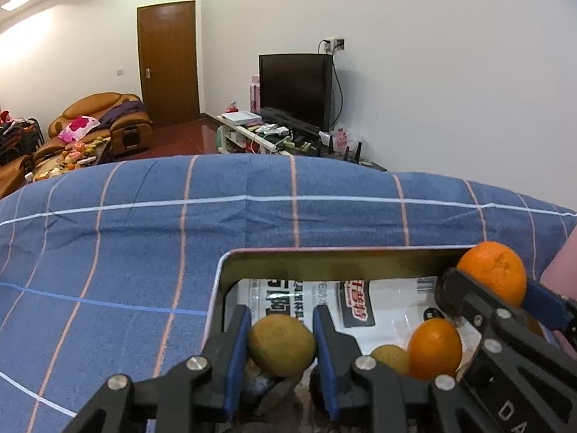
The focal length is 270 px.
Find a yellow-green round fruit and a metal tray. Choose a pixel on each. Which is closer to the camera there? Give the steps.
Yellow-green round fruit: pixel (282, 345), depth ≈ 9.6 cm
Metal tray: pixel (219, 280), depth ≈ 13.9 cm
Depths: 9.6 < 13.9
Closer to the camera: yellow-green round fruit
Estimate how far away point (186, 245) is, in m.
0.200
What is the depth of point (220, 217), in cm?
20.1
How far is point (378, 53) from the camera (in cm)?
98.3
